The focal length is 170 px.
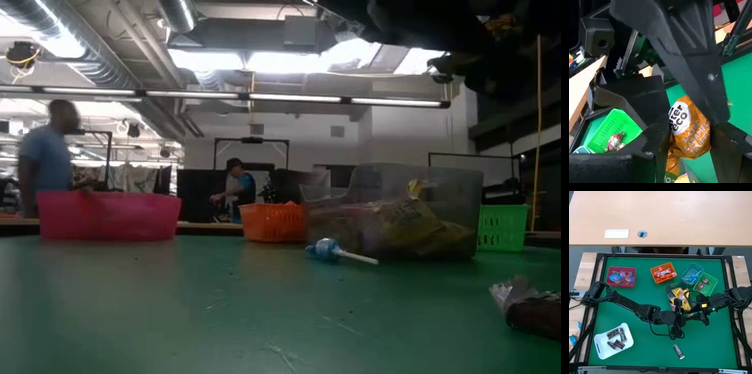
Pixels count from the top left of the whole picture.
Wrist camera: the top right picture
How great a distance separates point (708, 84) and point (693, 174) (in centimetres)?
15.9

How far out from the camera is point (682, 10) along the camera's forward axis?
8.7cm

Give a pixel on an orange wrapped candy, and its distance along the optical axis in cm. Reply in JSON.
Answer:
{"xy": [689, 133], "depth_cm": 8.7}

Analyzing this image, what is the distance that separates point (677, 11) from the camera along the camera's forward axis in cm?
8.7

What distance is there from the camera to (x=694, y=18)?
8.6 cm

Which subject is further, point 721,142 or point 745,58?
point 745,58

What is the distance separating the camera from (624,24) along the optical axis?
113 millimetres

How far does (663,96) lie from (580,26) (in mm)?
81

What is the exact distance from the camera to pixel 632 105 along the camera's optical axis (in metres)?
0.127

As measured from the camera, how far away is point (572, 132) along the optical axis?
2.012 ft

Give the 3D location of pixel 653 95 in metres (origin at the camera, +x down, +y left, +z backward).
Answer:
(0.004, 0.006, -0.141)

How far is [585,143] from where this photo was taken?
0.514 metres

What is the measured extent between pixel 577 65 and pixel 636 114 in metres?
1.923

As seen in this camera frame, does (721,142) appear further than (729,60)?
No

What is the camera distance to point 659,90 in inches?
5.79

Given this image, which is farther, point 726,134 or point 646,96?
point 646,96

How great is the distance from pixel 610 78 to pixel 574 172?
11.1cm

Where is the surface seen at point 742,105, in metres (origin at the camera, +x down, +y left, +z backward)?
(0.026, -0.147, -0.290)
